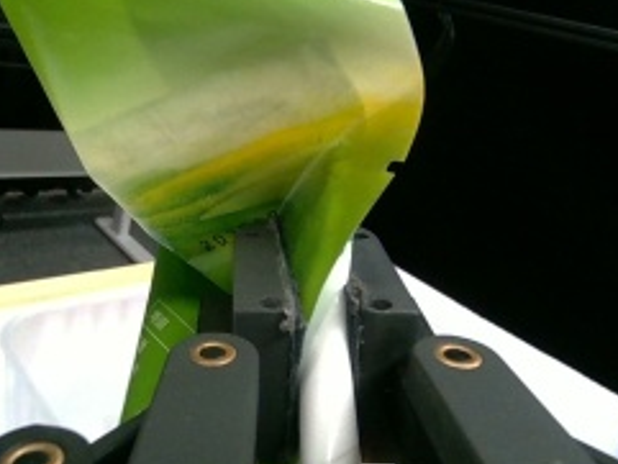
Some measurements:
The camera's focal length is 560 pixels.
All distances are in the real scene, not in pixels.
Between the spot at (496,372) and the spot at (255,47), the distance is 0.06 metres.
Compared with the spot at (342,65), the spot at (388,211) is farther from the lens by 1.63 metres.
Of the pair the spot at (19,273) and the spot at (255,47), the one farther out is the spot at (19,273).
From the lens, the spot at (14,280) is about 1.58 metres away.
The spot at (496,372) is at a depth of 0.07 metres.
A string stretched from the spot at (14,280) to the spot at (108,249) would measure 0.38 metres.
The distance from the spot at (388,211) to the spot at (342,65) is 1.65 metres.
